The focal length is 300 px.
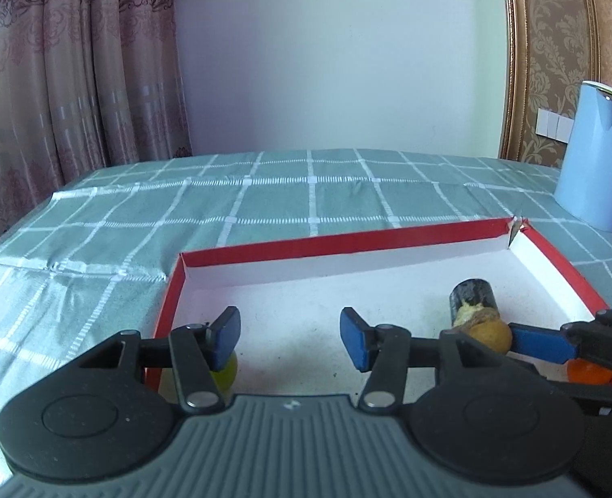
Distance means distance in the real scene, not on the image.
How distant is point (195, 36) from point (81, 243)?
1.06 m

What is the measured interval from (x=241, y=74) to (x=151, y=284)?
3.367ft

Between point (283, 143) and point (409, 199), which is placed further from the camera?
point (283, 143)

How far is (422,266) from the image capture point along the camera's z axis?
0.815 feet

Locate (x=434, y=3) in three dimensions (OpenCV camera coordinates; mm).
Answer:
(440, -802, 680)

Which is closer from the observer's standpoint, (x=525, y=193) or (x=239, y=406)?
(x=239, y=406)

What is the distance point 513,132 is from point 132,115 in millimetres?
1338

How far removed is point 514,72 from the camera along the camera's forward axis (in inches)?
25.36

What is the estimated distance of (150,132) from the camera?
3.274 feet

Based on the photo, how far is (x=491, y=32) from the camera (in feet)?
2.18

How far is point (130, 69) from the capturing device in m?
0.82

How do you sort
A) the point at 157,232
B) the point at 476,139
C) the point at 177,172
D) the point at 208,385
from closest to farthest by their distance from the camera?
1. the point at 208,385
2. the point at 157,232
3. the point at 177,172
4. the point at 476,139

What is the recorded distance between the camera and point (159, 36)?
0.88m

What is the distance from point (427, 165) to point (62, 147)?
0.90 meters

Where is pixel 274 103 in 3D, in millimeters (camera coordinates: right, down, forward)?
(-113, -541, 1025)

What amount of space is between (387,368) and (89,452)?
0.07 meters

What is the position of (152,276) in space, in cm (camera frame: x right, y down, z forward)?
(-13.5, 2.5, 24.2)

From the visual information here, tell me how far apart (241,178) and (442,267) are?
11.69 inches

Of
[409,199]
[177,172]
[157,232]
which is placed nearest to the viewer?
[157,232]

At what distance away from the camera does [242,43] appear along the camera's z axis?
912mm

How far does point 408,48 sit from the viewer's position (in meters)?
0.80

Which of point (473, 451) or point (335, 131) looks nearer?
point (473, 451)

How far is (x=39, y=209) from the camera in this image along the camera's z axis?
0.38m
